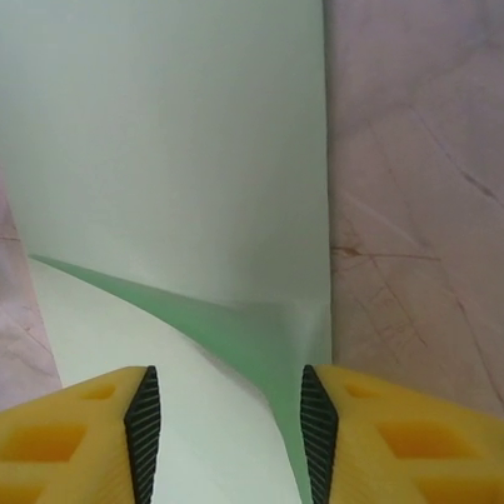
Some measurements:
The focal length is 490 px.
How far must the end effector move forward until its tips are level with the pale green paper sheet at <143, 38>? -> Still 28 millimetres.
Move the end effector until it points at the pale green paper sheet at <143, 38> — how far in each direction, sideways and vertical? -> Shift it 16 millimetres left and 60 millimetres up.
